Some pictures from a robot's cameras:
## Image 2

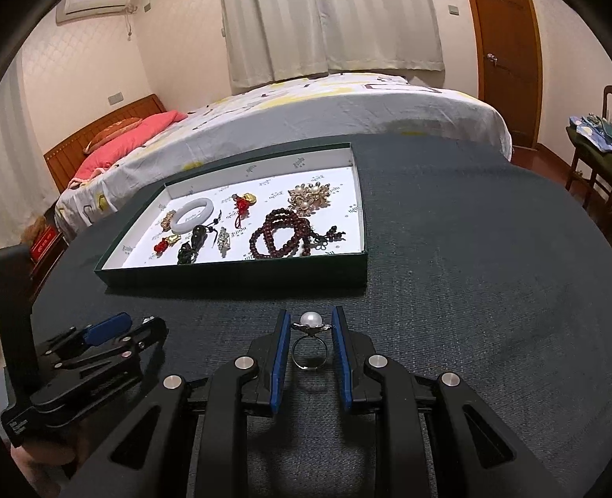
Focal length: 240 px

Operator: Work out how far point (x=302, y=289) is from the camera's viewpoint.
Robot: ~18.1 cm
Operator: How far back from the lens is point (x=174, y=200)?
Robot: ~37.9 cm
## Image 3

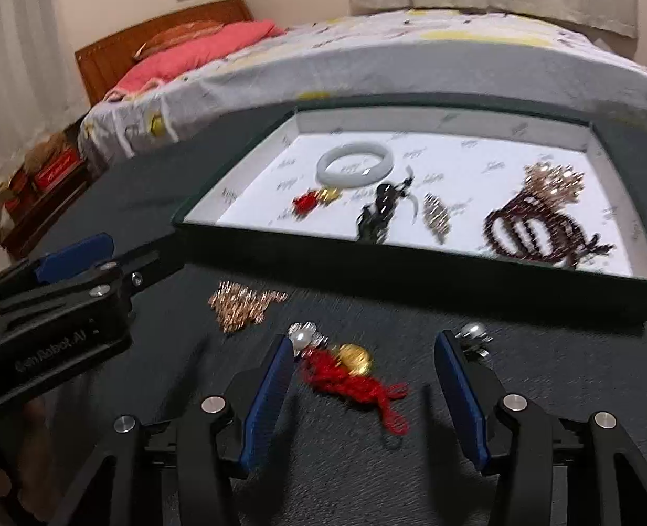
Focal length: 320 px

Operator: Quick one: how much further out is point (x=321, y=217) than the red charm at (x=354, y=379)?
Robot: ~10.1 cm
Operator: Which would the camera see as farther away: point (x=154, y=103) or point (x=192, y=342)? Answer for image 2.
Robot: point (x=154, y=103)
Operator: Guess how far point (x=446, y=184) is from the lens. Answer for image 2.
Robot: ~25.0 cm
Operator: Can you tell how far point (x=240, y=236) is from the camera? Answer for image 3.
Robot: ~19.7 cm
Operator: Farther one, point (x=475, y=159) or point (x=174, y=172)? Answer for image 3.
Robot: point (x=174, y=172)
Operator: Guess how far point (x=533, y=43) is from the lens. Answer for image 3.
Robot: ~36.3 cm
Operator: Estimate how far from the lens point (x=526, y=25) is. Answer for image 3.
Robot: ~76.4 cm
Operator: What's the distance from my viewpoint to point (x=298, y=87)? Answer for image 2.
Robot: ~92.3 cm
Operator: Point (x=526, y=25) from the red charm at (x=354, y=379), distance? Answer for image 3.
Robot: ~133.0 cm
